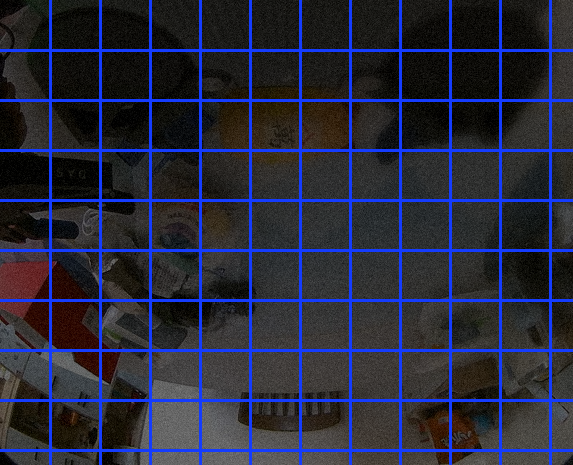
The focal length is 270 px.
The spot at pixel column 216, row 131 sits 17.3 centimetres from the camera.
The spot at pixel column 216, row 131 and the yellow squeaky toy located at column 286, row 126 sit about 7.2 centimetres from each other.
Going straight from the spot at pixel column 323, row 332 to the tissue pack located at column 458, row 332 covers 18.7 centimetres.
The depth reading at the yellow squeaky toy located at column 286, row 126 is 12.3 centimetres.
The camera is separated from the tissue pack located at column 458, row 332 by 28.3 centimetres.
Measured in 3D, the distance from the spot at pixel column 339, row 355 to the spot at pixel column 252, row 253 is 26.7 centimetres.
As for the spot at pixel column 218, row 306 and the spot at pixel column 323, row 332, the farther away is the spot at pixel column 323, row 332.
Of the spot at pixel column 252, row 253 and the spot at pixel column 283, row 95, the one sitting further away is the spot at pixel column 252, row 253.
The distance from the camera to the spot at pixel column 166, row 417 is 103.3 centimetres.
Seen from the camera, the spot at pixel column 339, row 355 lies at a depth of 39.8 centimetres.
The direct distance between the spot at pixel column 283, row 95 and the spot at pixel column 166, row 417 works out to 153.9 centimetres.
